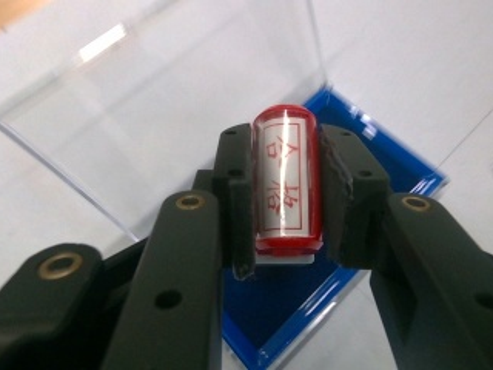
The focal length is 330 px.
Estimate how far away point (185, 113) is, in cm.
21.2
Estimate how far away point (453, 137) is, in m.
0.193
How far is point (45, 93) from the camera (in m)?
0.226
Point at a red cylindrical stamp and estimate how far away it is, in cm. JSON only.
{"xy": [285, 131], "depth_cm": 10.7}
